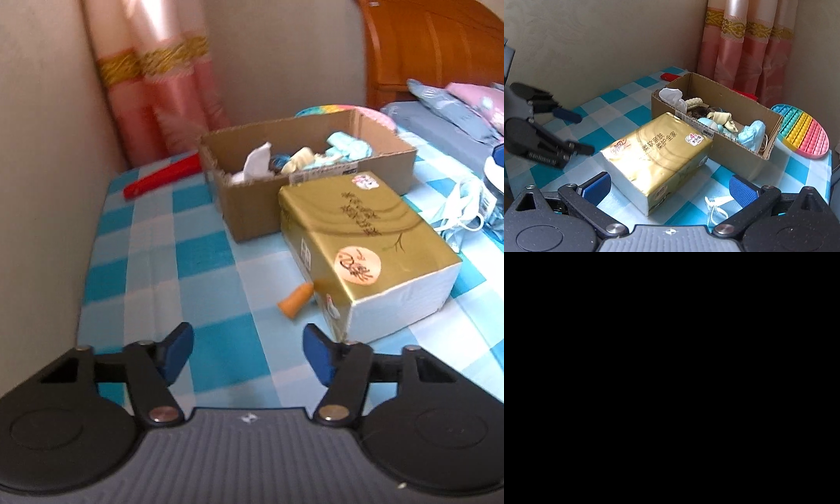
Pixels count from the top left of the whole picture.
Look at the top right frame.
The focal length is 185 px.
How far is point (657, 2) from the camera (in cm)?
40.7
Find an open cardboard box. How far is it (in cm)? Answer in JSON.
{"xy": [742, 150], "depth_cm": 25.8}
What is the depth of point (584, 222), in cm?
5.6
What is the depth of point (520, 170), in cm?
24.7
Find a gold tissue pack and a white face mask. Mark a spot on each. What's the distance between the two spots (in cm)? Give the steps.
Gold tissue pack: pixel (657, 158), depth ~ 23.1 cm
White face mask: pixel (716, 208), depth ~ 20.5 cm
Difference in the image plane ~ 9.3 cm
Depth difference = 23.1 - 20.5 = 2.6 cm
Straight-line distance = sqrt(difference in the image plane**2 + depth difference**2) = sqrt(9.3**2 + 2.6**2) = 9.7 cm
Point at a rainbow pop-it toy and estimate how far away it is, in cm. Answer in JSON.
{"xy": [804, 133], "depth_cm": 38.3}
